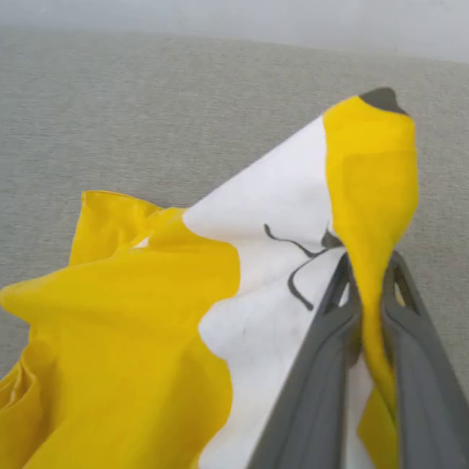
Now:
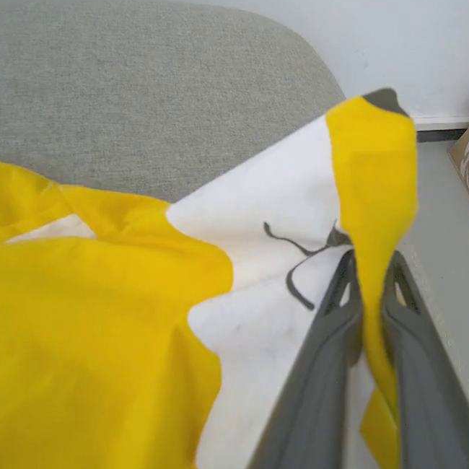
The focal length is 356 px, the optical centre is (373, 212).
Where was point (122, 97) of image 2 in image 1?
[452, 132]
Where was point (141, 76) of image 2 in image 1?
[460, 118]
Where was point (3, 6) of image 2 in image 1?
[377, 62]
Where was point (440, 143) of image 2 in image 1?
out of view
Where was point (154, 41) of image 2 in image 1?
[464, 92]
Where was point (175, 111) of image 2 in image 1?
out of view
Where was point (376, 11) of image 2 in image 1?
out of view
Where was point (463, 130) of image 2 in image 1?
out of view
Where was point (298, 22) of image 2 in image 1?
out of view
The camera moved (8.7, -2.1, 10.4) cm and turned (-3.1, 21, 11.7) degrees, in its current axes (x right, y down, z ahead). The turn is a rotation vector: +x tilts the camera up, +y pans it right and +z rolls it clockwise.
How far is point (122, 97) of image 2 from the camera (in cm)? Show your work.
Same point in image 1: (452, 132)
Lens distortion: small
Corrected for the turn = (452, 132) rotated by (3.1, -21, -11.7) degrees = (301, 111)
Parallax in x = 301 - 122 = 179 px
Pixels from centre = 301 - 373 = -72 px
Depth = (focal length · move right - pixels from centre · move ahead) / parallax = (356 · 8.7 - (-72) · 10.4) / 179 = (3097.2 - (-748.8)) / 179 = 3846 / 179 = 21.5 cm
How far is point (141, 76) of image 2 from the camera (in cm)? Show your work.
Same point in image 1: (460, 118)
Lens distortion: small
Corrected for the turn = (460, 118) rotated by (3.1, -21, -11.7) degrees = (306, 96)
Parallax in x = 306 - 141 = 165 px
Pixels from centre = 306 - 373 = -67 px
Depth = (focal length · move right - pixels from centre · move ahead) / parallax = (356 · 8.7 - (-67) · 10.4) / 165 = (3097.2 - (-696.8)) / 165 = 3794 / 165 = 23.0 cm
